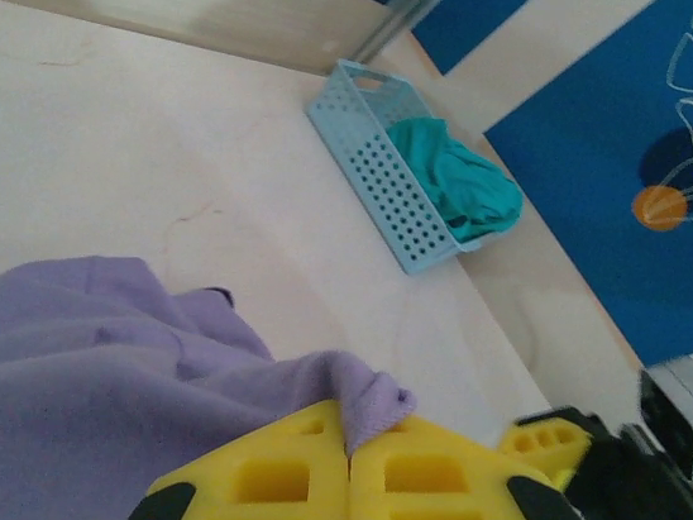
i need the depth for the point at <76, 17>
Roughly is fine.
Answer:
It's about 48 centimetres away.
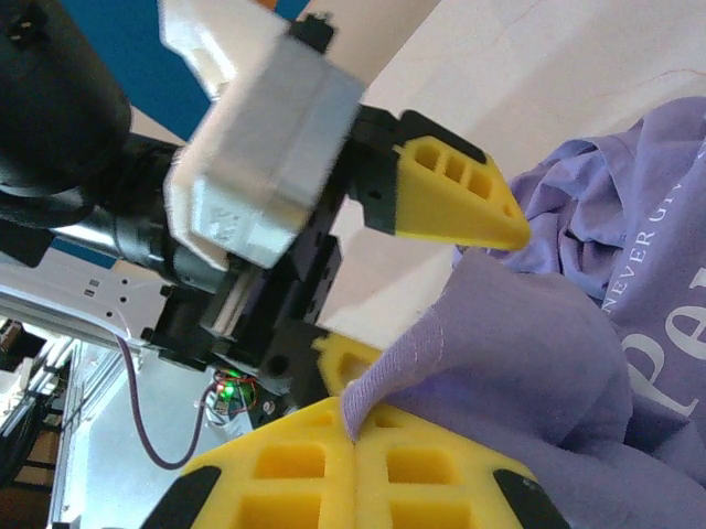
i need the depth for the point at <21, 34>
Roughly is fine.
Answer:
It's about 11 centimetres away.
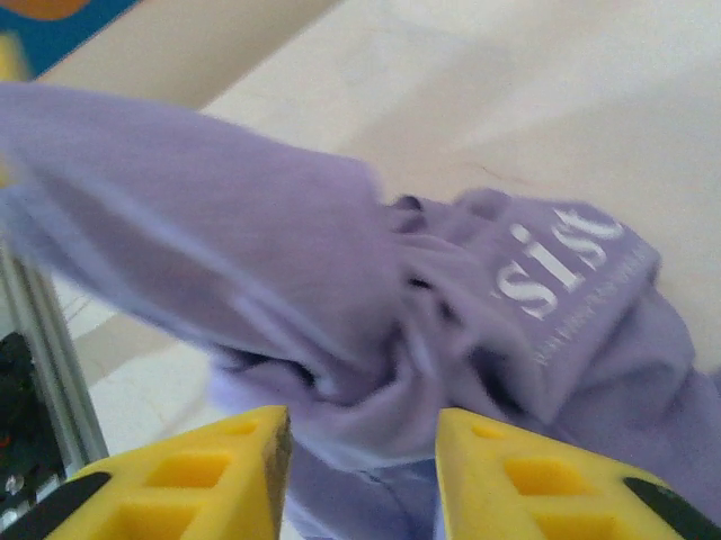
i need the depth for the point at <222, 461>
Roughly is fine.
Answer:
It's about 7 centimetres away.
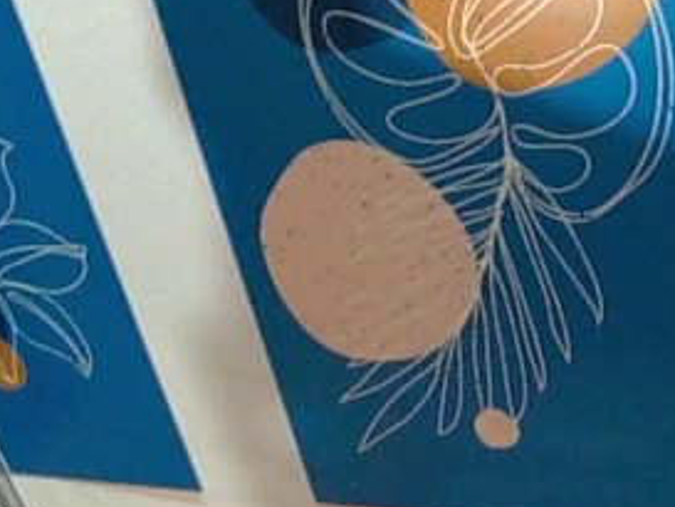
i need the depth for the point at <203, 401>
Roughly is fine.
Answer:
It's about 85 centimetres away.
